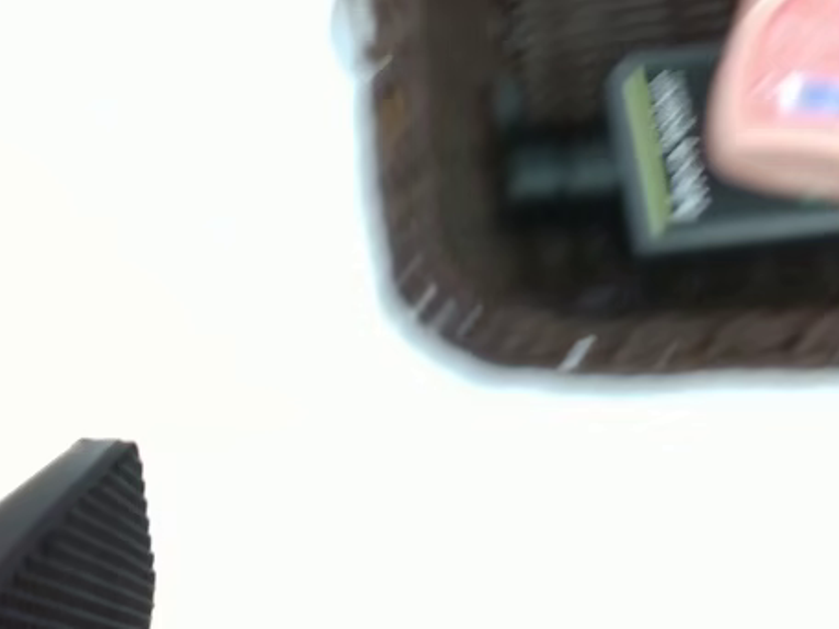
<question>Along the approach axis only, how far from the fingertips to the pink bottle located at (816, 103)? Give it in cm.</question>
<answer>~20.4 cm</answer>
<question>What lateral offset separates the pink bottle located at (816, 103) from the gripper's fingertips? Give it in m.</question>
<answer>right: 0.094 m</answer>
